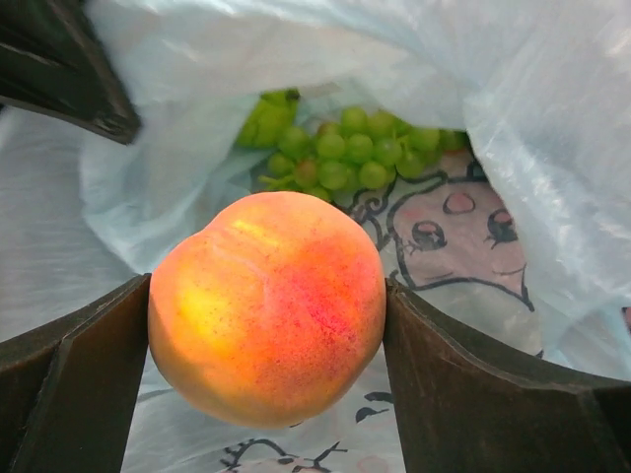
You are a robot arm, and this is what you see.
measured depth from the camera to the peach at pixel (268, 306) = 111 mm
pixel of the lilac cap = no lilac cap visible
